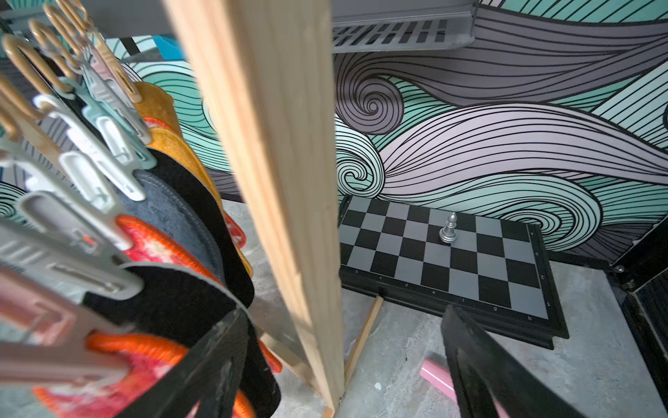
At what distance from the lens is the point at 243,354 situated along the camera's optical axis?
9.5 cm

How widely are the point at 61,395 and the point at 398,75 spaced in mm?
397

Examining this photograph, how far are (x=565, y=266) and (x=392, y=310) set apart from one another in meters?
0.295

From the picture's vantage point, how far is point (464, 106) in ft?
1.108

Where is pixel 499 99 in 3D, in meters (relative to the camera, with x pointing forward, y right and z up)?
(0.319, 0.217, 0.136)

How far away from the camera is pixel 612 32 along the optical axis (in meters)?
0.249

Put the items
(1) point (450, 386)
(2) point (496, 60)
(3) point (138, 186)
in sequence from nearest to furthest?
(1) point (450, 386) → (3) point (138, 186) → (2) point (496, 60)

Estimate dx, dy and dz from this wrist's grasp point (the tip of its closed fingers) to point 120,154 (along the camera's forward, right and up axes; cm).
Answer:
(7.2, -15.7, 8.5)

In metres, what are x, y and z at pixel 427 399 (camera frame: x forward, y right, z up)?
(0.295, 0.110, -0.226)

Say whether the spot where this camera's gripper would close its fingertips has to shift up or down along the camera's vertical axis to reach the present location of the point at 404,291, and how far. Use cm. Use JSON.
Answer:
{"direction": "down", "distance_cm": 6.9}

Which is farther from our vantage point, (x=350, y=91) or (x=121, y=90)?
(x=350, y=91)

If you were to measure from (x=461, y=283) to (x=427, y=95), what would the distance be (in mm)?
264

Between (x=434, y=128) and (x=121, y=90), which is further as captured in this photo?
(x=434, y=128)

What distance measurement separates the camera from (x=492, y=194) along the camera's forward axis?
0.405 m

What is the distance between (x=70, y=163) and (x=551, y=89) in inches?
18.05

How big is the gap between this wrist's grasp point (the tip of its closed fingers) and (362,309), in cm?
31.3

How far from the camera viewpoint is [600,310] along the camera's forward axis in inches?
13.32

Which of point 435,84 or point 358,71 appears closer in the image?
point 435,84

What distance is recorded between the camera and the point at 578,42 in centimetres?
26.0

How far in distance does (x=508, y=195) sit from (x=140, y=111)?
500 mm

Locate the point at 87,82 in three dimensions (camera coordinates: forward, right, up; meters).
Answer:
(0.158, -0.170, 0.078)

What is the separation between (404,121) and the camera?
379 millimetres

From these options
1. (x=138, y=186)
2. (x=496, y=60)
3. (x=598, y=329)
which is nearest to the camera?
(x=138, y=186)

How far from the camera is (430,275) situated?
1.208ft

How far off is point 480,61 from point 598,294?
368 mm

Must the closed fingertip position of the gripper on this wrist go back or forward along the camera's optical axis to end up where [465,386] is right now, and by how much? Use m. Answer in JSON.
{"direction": "back", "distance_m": 0.027}

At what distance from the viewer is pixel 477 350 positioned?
0.066m
